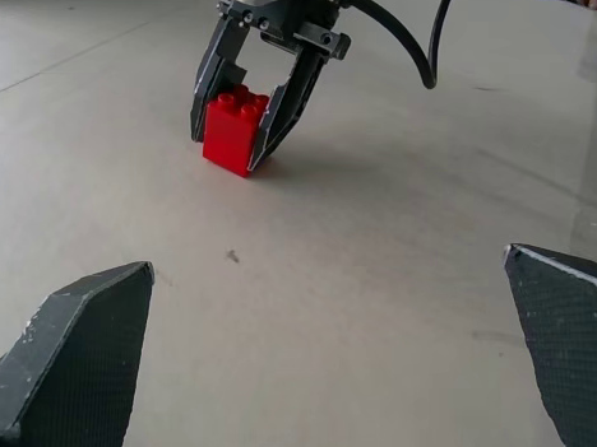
<question>I wonder if pixel (547, 320) is further away from the camera than pixel (267, 38). Answer yes or no.</question>
<answer>no</answer>
<question>From the camera, how far is pixel (52, 341) in centimetres? A rough figure will do. Use a full sentence.</question>
<answer>The scene depth at pixel (52, 341) is 6 cm.</answer>
<question>From where this photo was taken, how far away is pixel (26, 213) in centimetres? A rough figure will do. Use a full sentence.</question>
<answer>In camera coordinates, pixel (26, 213) has a depth of 25 cm.</answer>
<question>I want to know how far pixel (52, 341) is from pixel (26, 213). Answer in centimetres. A rough figure will do. Use a full sentence.</question>
<answer>Pixel (26, 213) lies at a distance from pixel (52, 341) of about 21 cm.</answer>
<question>What depth would a depth sensor at the camera report for pixel (345, 264) in centimetres? A rough figure will do. Use a full sentence.</question>
<answer>Pixel (345, 264) is at a depth of 25 cm.</answer>
<question>Measure how far pixel (267, 38) and pixel (295, 229) are from each other. Answer in centimetres. A rough figure will do. Use a full sentence.</question>
<answer>As the crow flies, pixel (267, 38) to pixel (295, 229) is 11 cm.</answer>
<question>How far is pixel (230, 177) from me, looking through this camera in centimetres? A rough figure will do. Use a full sentence.</question>
<answer>Measured from the camera, pixel (230, 177) is 29 cm away.</answer>
<question>In three-dimensional space, how far apart are pixel (230, 177) and pixel (547, 320) in centimetres? A rough figure will do. Use a full sentence.</question>
<answer>Between pixel (230, 177) and pixel (547, 320), the distance is 22 cm.</answer>
